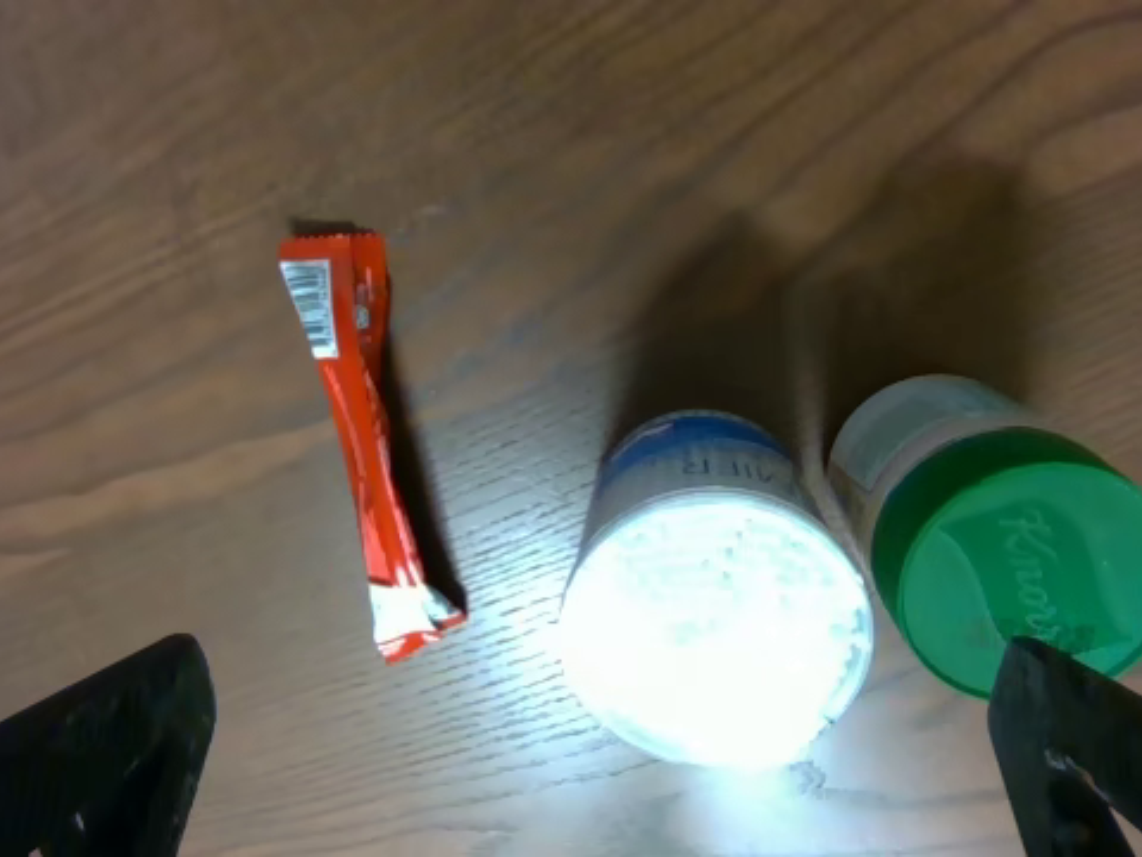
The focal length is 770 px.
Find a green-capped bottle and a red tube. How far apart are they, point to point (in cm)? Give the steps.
Green-capped bottle: pixel (1028, 572), depth ≈ 18.2 cm
Red tube: pixel (367, 441), depth ≈ 25.9 cm
Difference across the image ≈ 18.1 cm
Depth difference = 25.9 - 18.2 = 7.7 cm
Total distance = sqrt(difference across the image^2 + depth difference^2) = sqrt(18.1^2 + 7.7^2) = 19.7 cm
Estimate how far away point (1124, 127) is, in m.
0.228
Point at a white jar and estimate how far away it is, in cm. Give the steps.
Pixel: (717, 593)
Edge pixels: (579, 551), (871, 640)
Apparent size = sqrt((871 - 579)^2 + (640 - 551)^2) = 305 px
Physical size ≈ 7.5 cm
Depth = focal length * physical size / apparent size = 770 * 7.5 / 305 = 18.9 cm
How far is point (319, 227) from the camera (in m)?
0.256
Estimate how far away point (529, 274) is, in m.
0.255
